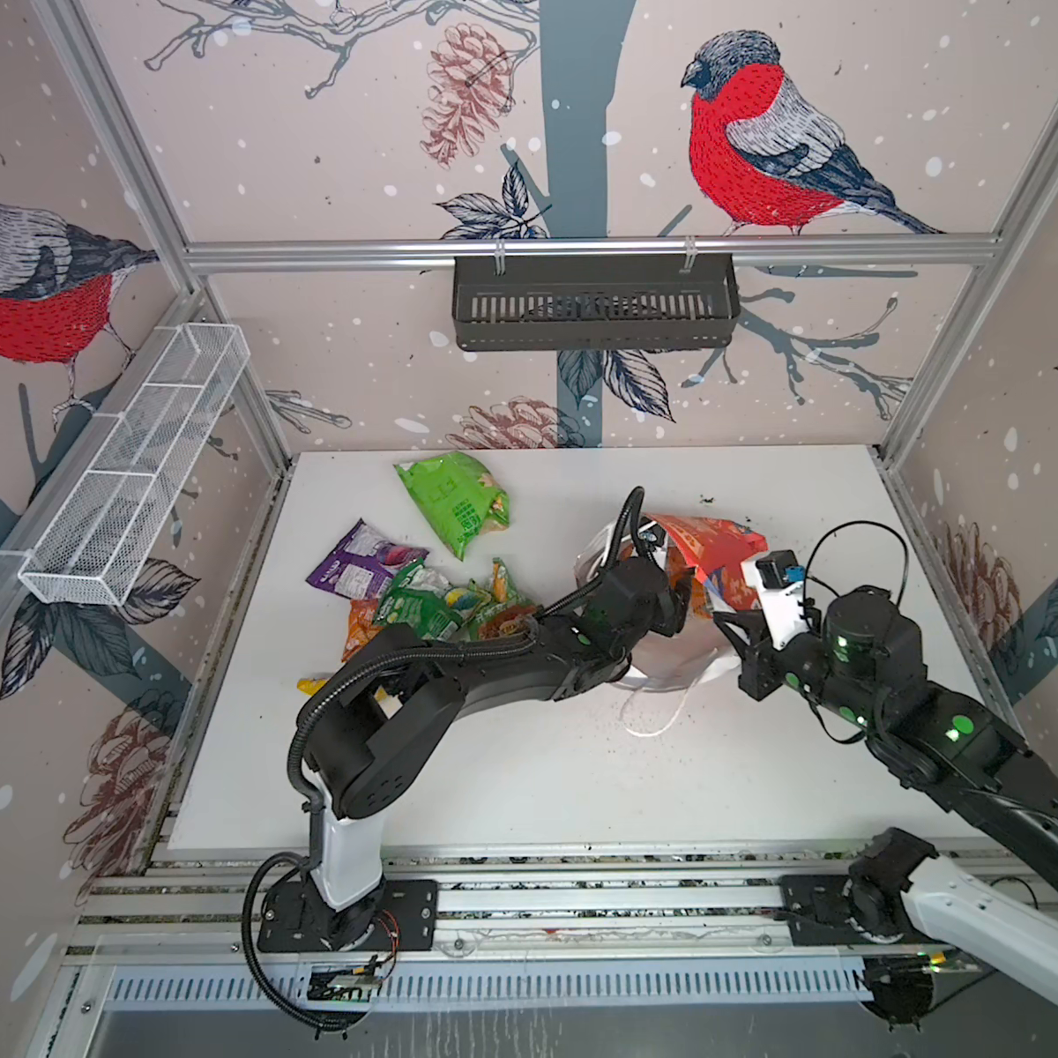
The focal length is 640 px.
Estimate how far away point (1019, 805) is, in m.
0.471
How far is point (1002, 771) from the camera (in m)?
0.488
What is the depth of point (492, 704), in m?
0.568
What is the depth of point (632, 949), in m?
0.731
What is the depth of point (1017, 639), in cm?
93.2
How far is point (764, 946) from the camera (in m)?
0.722
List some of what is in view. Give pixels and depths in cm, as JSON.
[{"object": "bright green chips bag", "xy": [465, 500], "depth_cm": 106.4}]
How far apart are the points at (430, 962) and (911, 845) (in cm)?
53.6
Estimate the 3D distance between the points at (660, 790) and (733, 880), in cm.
12.9
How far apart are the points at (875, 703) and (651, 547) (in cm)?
29.1
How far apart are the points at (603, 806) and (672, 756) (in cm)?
11.3
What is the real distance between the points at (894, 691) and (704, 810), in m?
0.395
